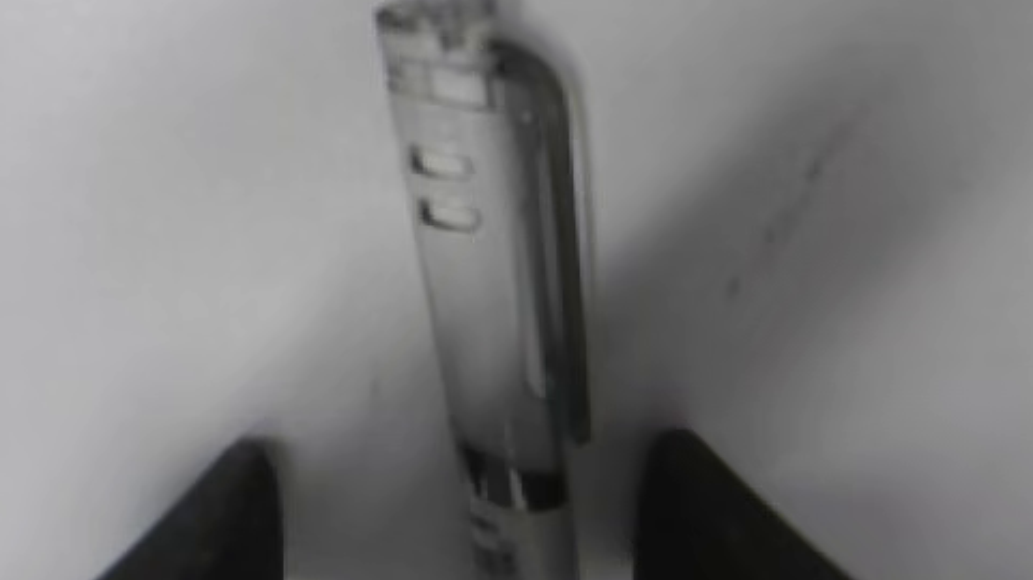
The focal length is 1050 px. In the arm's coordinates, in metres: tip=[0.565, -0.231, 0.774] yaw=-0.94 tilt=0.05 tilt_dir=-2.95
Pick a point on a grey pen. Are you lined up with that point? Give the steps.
Grey pen: at (482, 110)
Going straight down, the gripper lands at: (464, 527)
Error right in the picture ≈ 0.002 m
Error up in the picture ≈ 0.050 m
Picture right, in the arm's axes = (cos(yaw), sin(yaw)) = (cos(-0.94), sin(-0.94)) = (0.590, -0.808)
Picture up, in the arm's axes = (-sin(yaw), cos(yaw)) = (0.808, 0.590)
Move = error right × picture right + error up × picture up = 0.002 × (0.590, -0.808) + 0.050 × (0.808, 0.590) = (0.042, 0.028) m
Goal = tip + move = (0.565, -0.231) + (0.042, 0.028) = (0.607, -0.203) m
Length of the move = √(0.042² + 0.028²) = 0.050 m
Lined up (within 0.02 m)? 0.050 ≥ 0.02, so no
